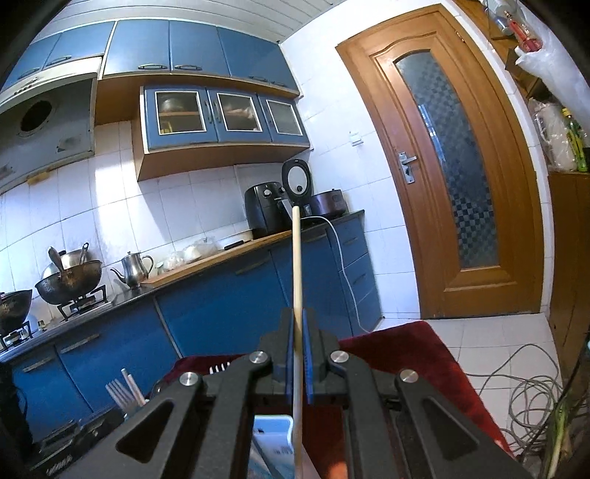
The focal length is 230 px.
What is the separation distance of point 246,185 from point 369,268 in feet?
3.185

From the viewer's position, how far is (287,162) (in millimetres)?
1359

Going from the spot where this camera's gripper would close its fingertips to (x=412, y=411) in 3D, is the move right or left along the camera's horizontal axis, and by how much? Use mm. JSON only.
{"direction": "right", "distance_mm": 34}

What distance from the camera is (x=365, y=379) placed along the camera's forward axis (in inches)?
2.58

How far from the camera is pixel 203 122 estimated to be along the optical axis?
2.963ft

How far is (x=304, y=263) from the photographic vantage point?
3.285 ft

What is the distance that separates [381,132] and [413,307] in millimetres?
1120

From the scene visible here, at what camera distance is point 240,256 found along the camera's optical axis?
2.550 feet

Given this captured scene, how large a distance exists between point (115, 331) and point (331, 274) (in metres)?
0.966

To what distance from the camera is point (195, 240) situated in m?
1.159

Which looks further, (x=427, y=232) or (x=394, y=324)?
(x=394, y=324)

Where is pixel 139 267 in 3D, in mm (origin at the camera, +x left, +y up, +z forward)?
(705, -52, 845)

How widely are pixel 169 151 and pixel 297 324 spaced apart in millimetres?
1018

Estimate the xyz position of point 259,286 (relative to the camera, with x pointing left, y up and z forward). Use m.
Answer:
(0.135, -0.115, 0.823)

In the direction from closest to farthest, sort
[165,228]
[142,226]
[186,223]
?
[142,226], [165,228], [186,223]

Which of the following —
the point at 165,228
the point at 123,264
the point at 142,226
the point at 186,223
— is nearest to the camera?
the point at 123,264

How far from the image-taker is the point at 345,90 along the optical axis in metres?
1.147

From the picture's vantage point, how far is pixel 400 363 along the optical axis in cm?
28.6

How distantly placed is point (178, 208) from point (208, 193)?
0.695 ft

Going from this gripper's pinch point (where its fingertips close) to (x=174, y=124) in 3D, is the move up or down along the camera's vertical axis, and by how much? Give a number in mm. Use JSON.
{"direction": "up", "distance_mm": 645}

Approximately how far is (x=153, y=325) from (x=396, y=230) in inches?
51.76

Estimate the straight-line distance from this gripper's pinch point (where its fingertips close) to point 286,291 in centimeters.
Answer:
79.4

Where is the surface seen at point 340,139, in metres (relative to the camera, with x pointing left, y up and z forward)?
(-0.289, 0.758, 1.316)

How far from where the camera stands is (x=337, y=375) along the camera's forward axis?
0.074 metres

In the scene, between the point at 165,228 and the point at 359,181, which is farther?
the point at 359,181

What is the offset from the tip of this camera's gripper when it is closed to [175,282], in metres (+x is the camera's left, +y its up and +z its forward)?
(0.351, -0.041, 0.460)

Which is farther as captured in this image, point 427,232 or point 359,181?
point 359,181
